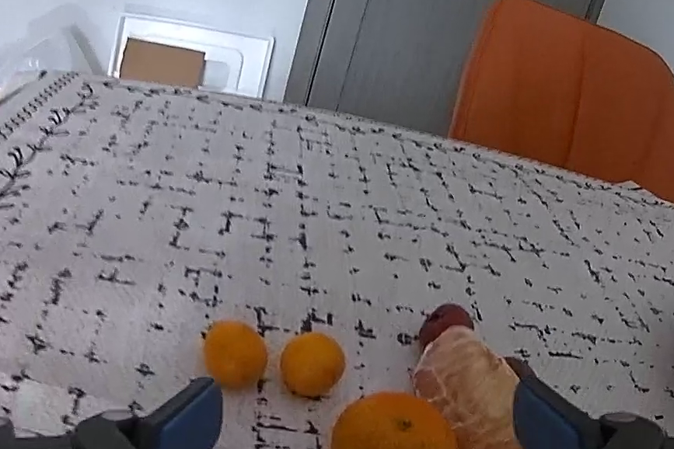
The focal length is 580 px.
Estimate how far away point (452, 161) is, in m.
0.49
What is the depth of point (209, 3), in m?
1.52
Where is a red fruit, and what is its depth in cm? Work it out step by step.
Pixel: (445, 318)
Opposite edges: (418, 334), (468, 312)
Size in the image = sqrt((468 - 418)^2 + (334 - 312)^2) = 55 px
True size ≈ 2.5 cm
Depth = focal length * true size / size in the image = 580 * 2.5 / 55 = 26.4 cm
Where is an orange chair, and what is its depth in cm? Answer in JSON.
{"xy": [577, 104], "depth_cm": 83.5}
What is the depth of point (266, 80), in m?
1.65
